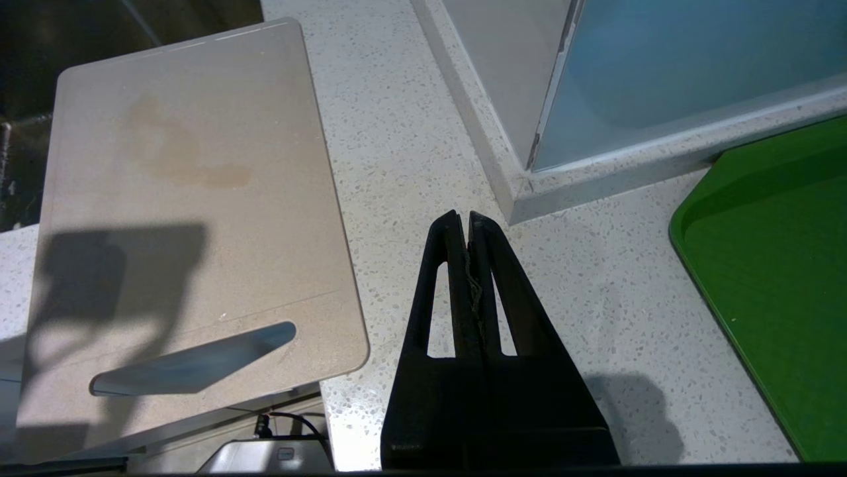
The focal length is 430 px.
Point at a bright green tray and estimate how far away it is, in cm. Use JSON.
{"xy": [773, 264], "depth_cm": 34.2}
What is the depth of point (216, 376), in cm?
33.0
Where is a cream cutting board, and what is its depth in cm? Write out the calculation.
Pixel: (185, 199)
Edges: (34, 268), (338, 202)
Size in pixels = √((338 − 34)² + (268 − 202)²) = 311 px
True size ≈ 27.4 cm
Depth = focal length × true size ÷ size in pixels = 430 × 27.4 ÷ 311 = 37.9 cm
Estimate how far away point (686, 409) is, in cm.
30.5
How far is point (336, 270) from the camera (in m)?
0.362
